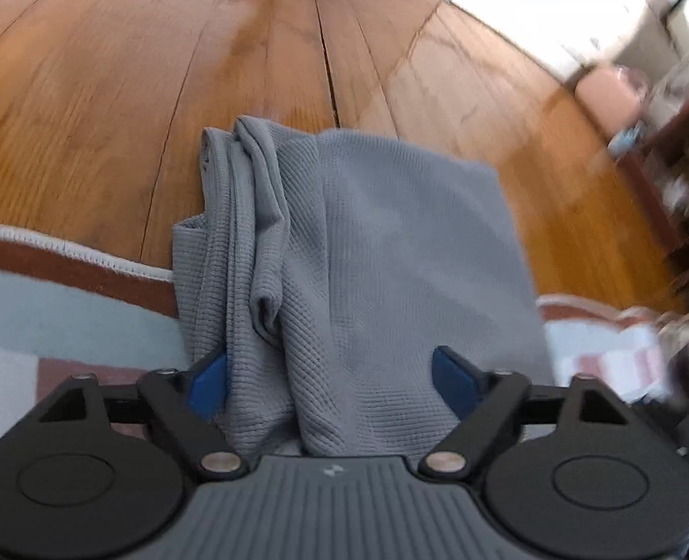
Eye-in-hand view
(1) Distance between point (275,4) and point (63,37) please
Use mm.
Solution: Best guess: 260 mm.
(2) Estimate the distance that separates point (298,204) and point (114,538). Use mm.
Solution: ~181 mm
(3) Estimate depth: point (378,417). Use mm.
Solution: It's roughly 176 mm from the lens.
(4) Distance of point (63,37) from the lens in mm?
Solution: I'd estimate 202 mm.
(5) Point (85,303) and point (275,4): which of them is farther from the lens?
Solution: Point (275,4) is deeper.
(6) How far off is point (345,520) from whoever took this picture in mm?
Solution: Its depth is about 50 mm.
